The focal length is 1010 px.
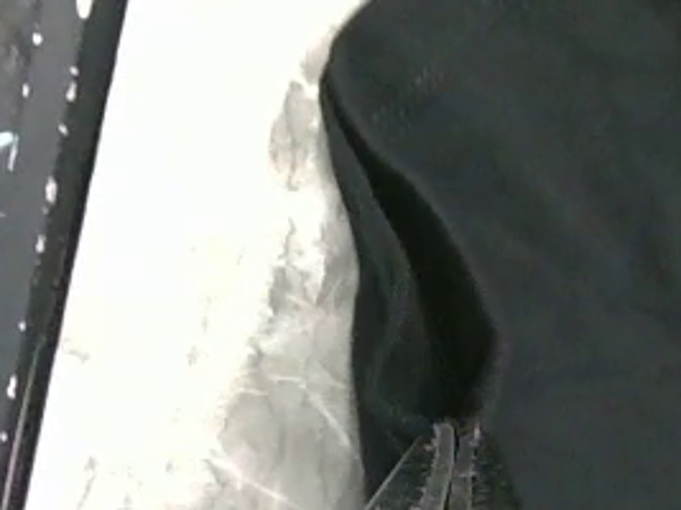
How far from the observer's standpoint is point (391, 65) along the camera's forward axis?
8.60 inches

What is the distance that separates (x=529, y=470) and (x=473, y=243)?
58 millimetres

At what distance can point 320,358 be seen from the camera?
8.98 inches

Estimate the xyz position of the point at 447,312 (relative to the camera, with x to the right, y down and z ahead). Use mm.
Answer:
(24, 13, 221)

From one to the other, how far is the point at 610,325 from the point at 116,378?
0.11m

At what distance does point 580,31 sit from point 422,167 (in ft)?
0.15

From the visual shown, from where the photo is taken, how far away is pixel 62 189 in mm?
215

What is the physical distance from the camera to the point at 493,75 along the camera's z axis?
22.3 centimetres

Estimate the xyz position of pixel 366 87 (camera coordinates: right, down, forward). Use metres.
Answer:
(0.006, -0.035, 0.218)

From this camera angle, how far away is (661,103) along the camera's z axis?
0.742ft

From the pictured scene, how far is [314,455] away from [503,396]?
4.6 centimetres

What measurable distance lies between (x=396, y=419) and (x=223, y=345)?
0.04 m

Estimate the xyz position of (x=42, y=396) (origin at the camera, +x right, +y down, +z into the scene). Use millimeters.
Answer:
(-62, 30, 221)

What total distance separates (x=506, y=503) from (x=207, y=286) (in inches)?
4.86

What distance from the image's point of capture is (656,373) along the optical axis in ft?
0.77

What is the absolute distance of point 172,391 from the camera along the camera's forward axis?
8.85 inches

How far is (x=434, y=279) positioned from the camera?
22.1cm

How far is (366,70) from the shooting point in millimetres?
217
